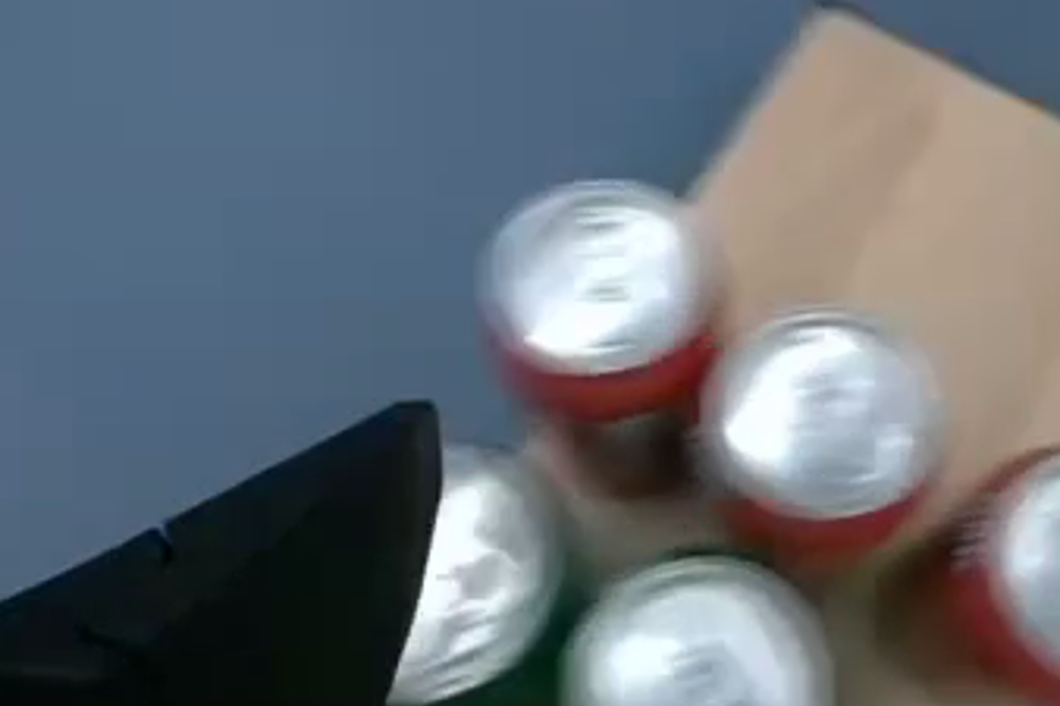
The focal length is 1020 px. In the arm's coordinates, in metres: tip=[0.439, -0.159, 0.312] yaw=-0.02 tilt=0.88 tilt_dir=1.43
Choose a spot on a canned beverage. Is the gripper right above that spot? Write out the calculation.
Canned beverage: at (697, 669)
Where the gripper would land: (643, 663)
Gap right in the picture ~ 0.013 m
Gap up in the picture ~ -0.001 m
Picture right, in the arm's axes = (cos(yaw), sin(yaw)) = (cos(-0.02), sin(-0.02)) = (1.000, -0.020)
Picture up, in the arm's axes = (-sin(yaw), cos(yaw)) = (0.020, 1.000)
Move = gap right * picture right + gap up * picture up = 0.013 * (1.000, -0.020) + (-0.001) * (0.020, 1.000) = (0.013, -0.001) m
Goal = tip + move = (0.439, -0.159) + (0.013, -0.001) = (0.452, -0.160) m
Distance to move = sqrt(0.013**2 + (-0.001)**2) = 0.013 m
Lined up (within 0.02 m)? 0.013 < 0.02, so yes
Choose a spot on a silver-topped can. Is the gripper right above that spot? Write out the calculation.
Silver-topped can: at (497, 594)
Where the gripper would land: (643, 663)
Gap right in the picture ~ -0.034 m
Gap up in the picture ~ 0.014 m
Picture right, in the arm's axes = (cos(yaw), sin(yaw)) = (cos(-0.02), sin(-0.02)) = (1.000, -0.020)
Picture up, in the arm's axes = (-sin(yaw), cos(yaw)) = (0.020, 1.000)
Move = gap right * picture right + gap up * picture up = -0.034 * (1.000, -0.020) + 0.014 * (0.020, 1.000) = (-0.034, 0.015) m
Goal = tip + move = (0.439, -0.159) + (-0.034, 0.015) = (0.405, -0.144) m
Distance to move = sqrt((-0.034)**2 + 0.015**2) = 0.037 m
Lined up (within 0.02 m)? 0.037 >= 0.02, so no
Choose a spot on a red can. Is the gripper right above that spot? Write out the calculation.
Red can: at (823, 412)
Where the gripper would land: (643, 663)
Gap right in the picture ~ 0.044 m
Gap up in the picture ~ 0.060 m
Picture right, in the arm's axes = (cos(yaw), sin(yaw)) = (cos(-0.02), sin(-0.02)) = (1.000, -0.020)
Picture up, in the arm's axes = (-sin(yaw), cos(yaw)) = (0.020, 1.000)
Move = gap right * picture right + gap up * picture up = 0.044 * (1.000, -0.020) + 0.060 * (0.020, 1.000) = (0.045, 0.059) m
Goal = tip + move = (0.439, -0.159) + (0.045, 0.059) = (0.484, -0.100) m
Distance to move = sqrt(0.045**2 + 0.059**2) = 0.074 m
Lined up (within 0.02 m)? 0.074 >= 0.02, so no
